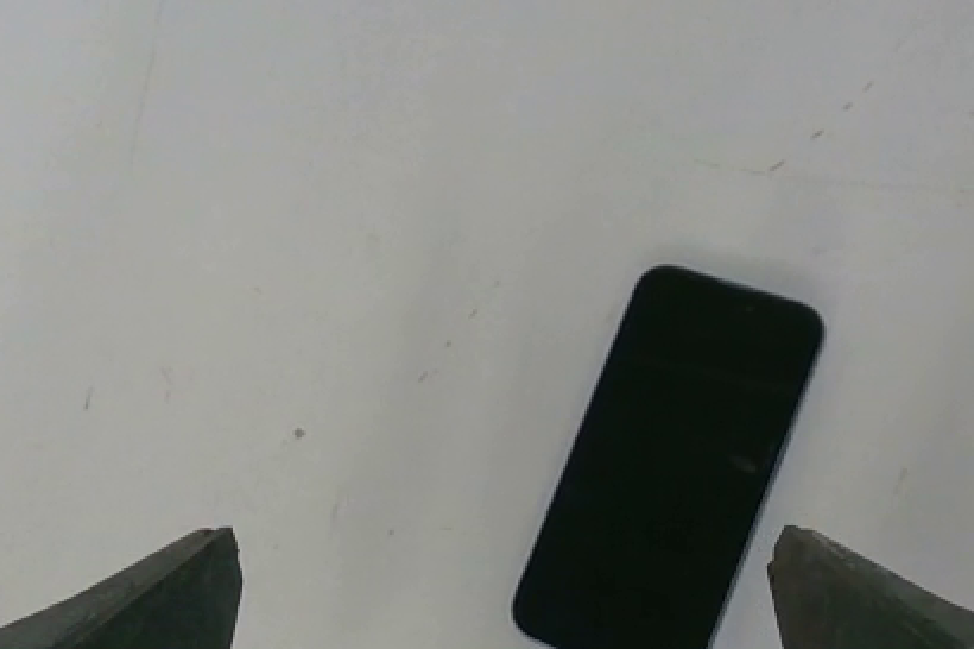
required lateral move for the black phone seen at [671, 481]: right
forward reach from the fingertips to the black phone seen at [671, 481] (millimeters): 117
